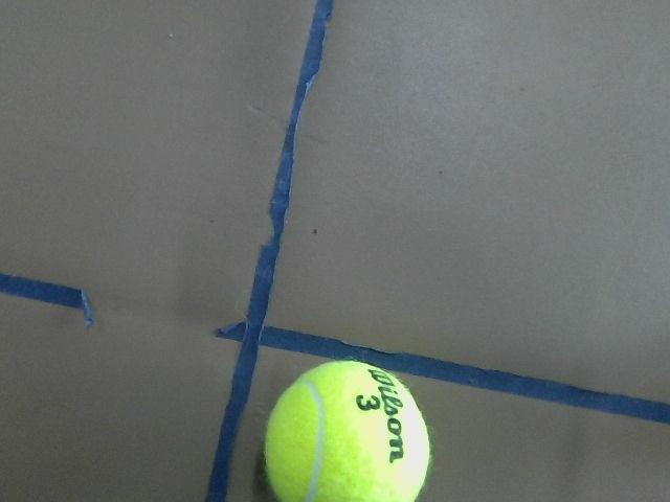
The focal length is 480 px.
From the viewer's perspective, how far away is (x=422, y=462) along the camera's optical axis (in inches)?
7.42

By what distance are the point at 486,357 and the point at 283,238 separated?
0.121 meters

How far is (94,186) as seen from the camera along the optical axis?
0.261m

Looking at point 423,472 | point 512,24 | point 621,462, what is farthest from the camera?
point 512,24

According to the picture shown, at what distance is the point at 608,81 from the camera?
0.266m

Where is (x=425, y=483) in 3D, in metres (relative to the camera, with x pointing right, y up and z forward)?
(0.044, -0.115, 0.237)

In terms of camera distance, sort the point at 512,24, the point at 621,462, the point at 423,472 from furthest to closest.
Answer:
the point at 512,24 > the point at 621,462 > the point at 423,472

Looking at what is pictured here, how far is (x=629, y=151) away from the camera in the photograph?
26.0 cm

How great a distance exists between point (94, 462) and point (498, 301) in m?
0.219

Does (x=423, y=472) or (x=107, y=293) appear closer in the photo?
(x=423, y=472)

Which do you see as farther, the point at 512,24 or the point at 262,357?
the point at 512,24

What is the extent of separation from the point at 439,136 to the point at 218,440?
0.640ft

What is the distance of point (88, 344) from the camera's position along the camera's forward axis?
0.815 ft

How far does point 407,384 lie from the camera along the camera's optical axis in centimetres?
24.4

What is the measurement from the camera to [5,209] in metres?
0.259

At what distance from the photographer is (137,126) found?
26.5 centimetres

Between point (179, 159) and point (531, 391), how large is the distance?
220 mm

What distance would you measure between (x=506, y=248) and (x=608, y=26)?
141 millimetres

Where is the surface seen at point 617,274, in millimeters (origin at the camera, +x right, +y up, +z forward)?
(146, -13, 251)

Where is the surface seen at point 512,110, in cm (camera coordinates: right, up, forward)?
(9.6, 7.6, 26.4)

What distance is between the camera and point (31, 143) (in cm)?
26.5

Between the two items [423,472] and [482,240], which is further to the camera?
[482,240]

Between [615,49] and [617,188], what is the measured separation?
8.0cm
